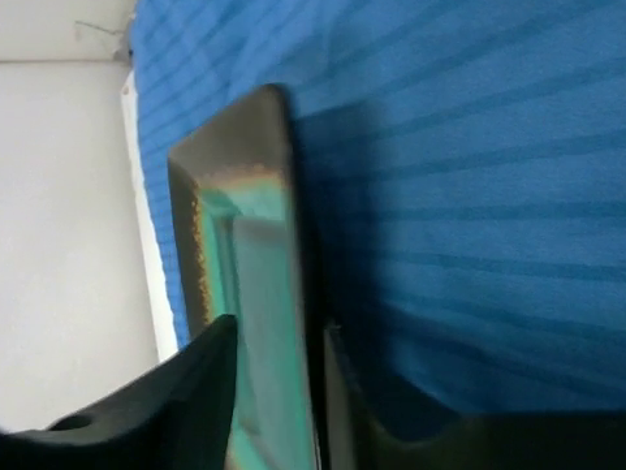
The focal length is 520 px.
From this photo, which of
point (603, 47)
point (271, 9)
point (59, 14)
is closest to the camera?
point (603, 47)

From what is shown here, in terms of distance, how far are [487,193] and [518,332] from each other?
0.095 feet

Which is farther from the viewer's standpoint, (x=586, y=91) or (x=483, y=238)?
(x=483, y=238)

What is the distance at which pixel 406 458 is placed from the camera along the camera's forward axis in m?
0.045

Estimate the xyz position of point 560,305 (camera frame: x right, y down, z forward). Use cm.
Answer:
(4.5, 1.3, 9.5)

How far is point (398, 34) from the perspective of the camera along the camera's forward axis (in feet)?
0.388

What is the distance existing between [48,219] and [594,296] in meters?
0.644

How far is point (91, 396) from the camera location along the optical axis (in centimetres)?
65.0

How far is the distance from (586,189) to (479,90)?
0.029m

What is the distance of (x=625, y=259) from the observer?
8.3cm

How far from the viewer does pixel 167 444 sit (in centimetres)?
6.6

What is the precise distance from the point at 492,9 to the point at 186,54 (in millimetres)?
196

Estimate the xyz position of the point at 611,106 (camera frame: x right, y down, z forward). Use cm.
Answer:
(4.6, -2.0, 8.1)

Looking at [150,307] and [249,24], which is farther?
[150,307]

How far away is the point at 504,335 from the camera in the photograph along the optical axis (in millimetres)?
108

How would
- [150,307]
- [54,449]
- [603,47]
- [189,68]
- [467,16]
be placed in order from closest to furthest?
[54,449]
[603,47]
[467,16]
[189,68]
[150,307]

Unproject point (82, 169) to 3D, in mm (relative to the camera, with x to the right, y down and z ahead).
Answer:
(-284, -80, 626)

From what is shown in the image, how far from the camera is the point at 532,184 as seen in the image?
0.096m

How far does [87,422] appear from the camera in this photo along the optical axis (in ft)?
0.230

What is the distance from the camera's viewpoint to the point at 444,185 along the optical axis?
117mm

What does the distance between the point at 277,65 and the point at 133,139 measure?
1.574 ft

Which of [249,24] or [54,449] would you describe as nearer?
[54,449]

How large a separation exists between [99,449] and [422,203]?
9.5cm
